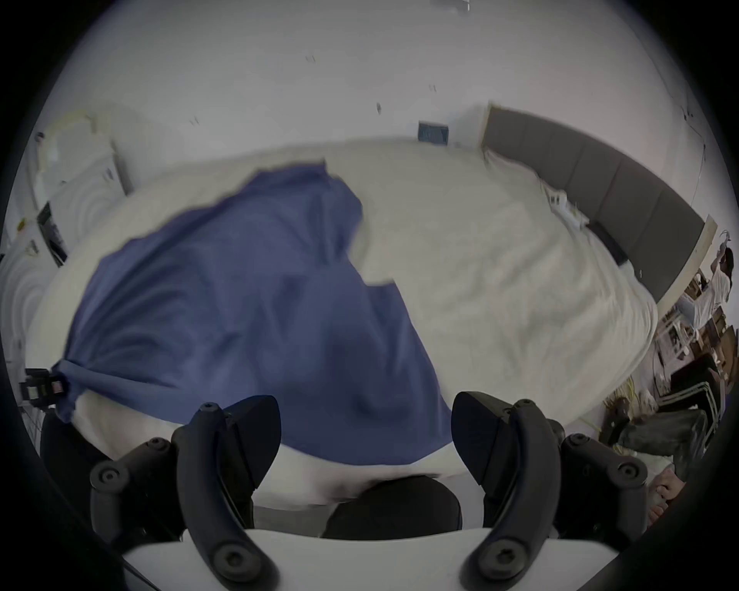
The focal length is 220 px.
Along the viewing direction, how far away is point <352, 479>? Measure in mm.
127 mm, roughly.
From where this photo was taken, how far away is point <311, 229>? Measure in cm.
Estimated at 27.1 cm.
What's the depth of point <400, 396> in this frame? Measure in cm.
Depth: 16.0 cm.
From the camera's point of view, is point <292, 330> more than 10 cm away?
yes
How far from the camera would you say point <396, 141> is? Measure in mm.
That's 660 mm.
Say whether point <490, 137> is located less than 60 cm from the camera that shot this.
no
